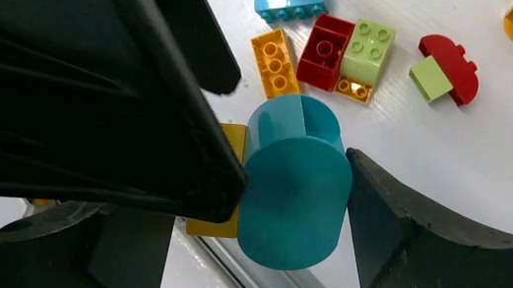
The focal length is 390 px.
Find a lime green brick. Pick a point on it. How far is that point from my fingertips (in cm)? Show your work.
Where the fingertips would meet: at (262, 157), depth ≈ 14.9 cm
Lime green brick: at (370, 42), depth ≈ 31.2 cm
Forward = object depth - fingertip depth = 31.2 - 14.9 = 16.3 cm
Right of the fingertips ≈ 8.1 cm
Down from the fingertips ≈ -7.2 cm
Distance = √(forward² + right² + down²) = √(16.3² + 8.1² + (-7.2)²) = 19.6 cm
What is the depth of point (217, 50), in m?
0.152
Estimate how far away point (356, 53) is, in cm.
31.4
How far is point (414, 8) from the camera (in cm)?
34.2
